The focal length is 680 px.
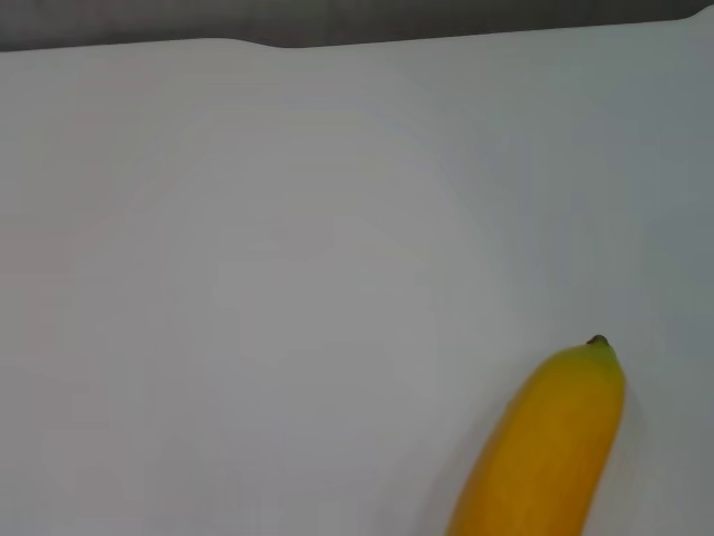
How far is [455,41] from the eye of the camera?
45.0cm

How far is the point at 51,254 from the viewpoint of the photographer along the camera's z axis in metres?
0.342

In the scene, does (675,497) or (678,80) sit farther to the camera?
(678,80)

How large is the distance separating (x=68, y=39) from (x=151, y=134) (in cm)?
12.1

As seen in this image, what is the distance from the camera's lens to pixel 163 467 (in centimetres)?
27.2

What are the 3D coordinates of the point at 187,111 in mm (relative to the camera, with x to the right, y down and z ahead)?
(-98, -97, 414)

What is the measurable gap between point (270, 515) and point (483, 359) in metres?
0.112

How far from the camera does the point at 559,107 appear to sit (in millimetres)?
411

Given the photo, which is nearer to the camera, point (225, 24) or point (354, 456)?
point (354, 456)

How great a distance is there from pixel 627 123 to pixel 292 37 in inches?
8.89

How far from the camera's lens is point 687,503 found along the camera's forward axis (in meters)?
0.259

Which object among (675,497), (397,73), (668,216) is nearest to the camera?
(675,497)

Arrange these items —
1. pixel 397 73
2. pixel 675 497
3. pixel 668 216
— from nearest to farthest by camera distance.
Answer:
pixel 675 497
pixel 668 216
pixel 397 73

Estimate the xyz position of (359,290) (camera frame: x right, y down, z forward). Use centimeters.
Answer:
(0.5, 1.0, 32.4)

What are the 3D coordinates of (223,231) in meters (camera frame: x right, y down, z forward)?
(-0.065, -0.020, 0.349)

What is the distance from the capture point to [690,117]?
405mm

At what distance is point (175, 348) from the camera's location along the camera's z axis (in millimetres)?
305

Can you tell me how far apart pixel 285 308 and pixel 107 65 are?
9.03 inches

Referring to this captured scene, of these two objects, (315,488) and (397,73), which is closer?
(315,488)

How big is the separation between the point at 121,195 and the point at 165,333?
0.098 meters

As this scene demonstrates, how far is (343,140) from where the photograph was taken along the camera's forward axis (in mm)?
396

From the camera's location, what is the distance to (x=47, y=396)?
292 millimetres

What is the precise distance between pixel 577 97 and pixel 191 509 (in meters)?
0.318
